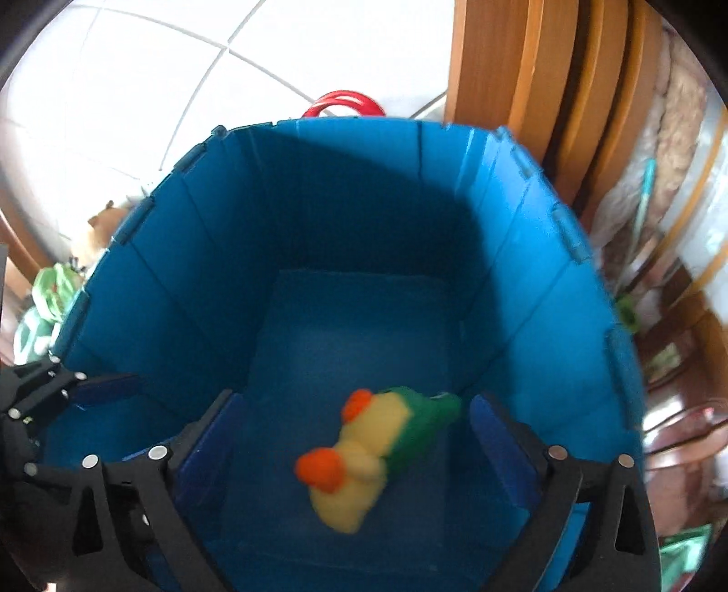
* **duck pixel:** (364, 451)
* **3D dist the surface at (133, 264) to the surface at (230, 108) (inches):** 18.6
